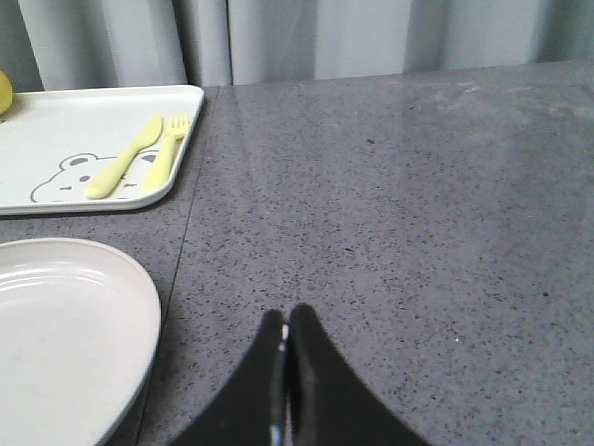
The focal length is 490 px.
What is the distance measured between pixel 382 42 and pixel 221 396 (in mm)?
635

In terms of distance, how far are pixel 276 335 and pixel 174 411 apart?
0.19 metres

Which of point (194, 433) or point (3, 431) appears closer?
point (194, 433)

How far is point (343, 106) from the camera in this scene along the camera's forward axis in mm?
576

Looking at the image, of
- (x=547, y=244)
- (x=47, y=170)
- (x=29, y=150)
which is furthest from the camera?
(x=29, y=150)

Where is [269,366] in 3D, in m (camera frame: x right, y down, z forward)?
(-0.005, 0.025, 0.086)

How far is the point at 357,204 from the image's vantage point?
1.337 ft

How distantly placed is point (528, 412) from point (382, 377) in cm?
7.2

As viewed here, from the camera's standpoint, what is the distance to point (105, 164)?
1.567ft

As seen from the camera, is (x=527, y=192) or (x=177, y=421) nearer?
(x=177, y=421)

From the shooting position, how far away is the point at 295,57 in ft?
2.16

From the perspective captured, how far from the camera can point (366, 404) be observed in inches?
2.95

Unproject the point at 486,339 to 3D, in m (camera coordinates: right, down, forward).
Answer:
(0.109, 0.066, 0.288)

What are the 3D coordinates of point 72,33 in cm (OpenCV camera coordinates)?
(-29.4, -24.7, 63.5)

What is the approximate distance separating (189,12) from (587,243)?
1.692ft

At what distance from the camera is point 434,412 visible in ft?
0.83

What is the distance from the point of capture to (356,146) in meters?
0.49

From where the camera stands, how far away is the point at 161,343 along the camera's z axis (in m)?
0.30

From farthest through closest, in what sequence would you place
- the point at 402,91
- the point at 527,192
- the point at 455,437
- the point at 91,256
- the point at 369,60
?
the point at 369,60 > the point at 402,91 > the point at 527,192 > the point at 91,256 > the point at 455,437

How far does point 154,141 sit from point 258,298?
26.0cm

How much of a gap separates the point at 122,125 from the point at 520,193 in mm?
416

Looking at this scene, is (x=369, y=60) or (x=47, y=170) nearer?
(x=47, y=170)

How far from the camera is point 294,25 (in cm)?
63.4
